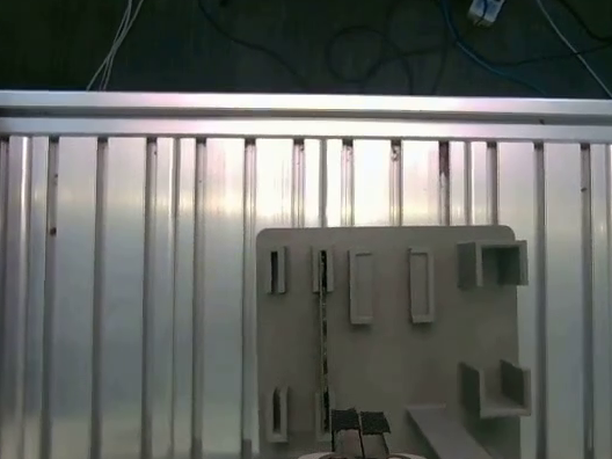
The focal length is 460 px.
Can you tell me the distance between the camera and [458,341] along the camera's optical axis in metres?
0.353

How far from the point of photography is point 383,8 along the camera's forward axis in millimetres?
1223

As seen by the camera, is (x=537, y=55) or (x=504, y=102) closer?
(x=504, y=102)

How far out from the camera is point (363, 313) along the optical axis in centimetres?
34.8

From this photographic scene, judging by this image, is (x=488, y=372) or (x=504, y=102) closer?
(x=488, y=372)

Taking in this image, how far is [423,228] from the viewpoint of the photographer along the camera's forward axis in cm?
36.1

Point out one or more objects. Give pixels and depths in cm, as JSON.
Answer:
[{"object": "flat grey plastic tray", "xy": [391, 371], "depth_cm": 35.2}]

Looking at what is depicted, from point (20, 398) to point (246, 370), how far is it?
0.180 m

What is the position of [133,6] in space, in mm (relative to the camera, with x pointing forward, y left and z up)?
(1246, 452, 587)

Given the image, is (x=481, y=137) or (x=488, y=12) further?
(x=488, y=12)

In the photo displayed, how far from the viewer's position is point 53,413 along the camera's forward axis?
36.3cm

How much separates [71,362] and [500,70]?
121.6 centimetres

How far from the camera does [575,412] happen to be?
355 mm

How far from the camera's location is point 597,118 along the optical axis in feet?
1.229

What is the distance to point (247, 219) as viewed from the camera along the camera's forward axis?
1.239 ft

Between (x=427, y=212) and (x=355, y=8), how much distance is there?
1.025 m

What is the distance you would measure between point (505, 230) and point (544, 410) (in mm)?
150

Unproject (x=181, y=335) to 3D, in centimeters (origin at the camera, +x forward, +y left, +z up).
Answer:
(36.7, 9.9, -8.5)
